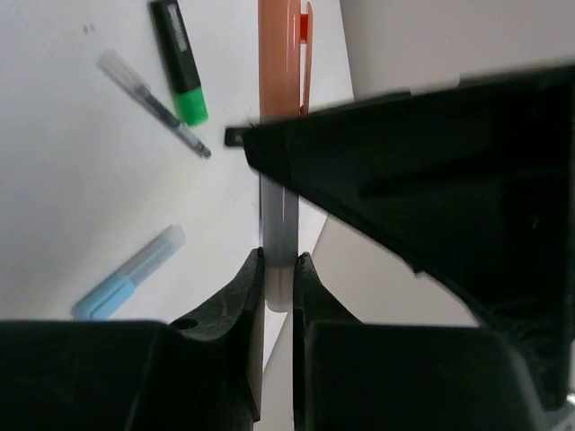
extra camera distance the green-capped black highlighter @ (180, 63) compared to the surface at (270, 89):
17.9 centimetres.
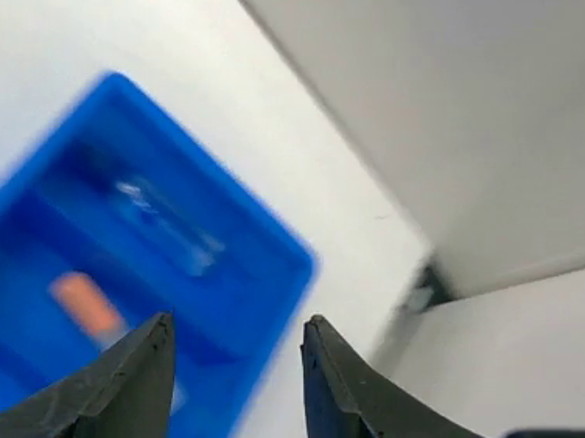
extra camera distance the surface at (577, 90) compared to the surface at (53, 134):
12.8 centimetres.
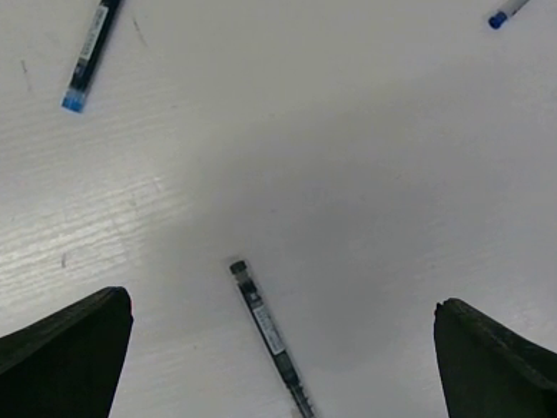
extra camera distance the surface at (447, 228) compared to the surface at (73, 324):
22.6 centimetres.
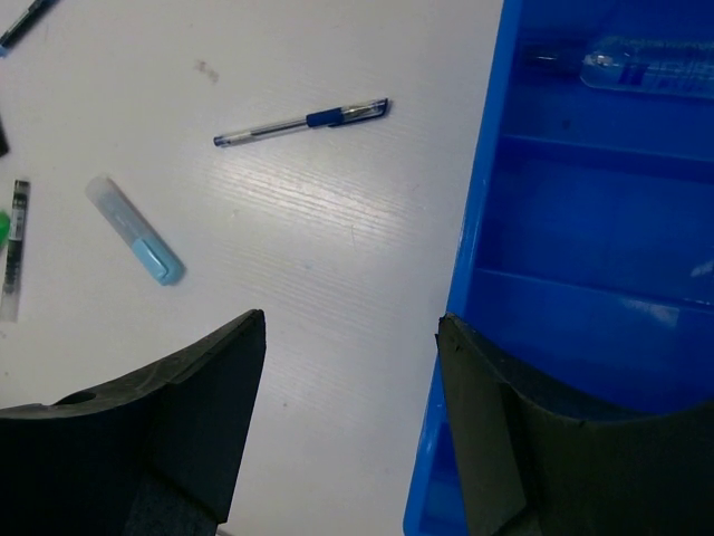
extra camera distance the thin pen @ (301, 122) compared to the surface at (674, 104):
6.4 centimetres.
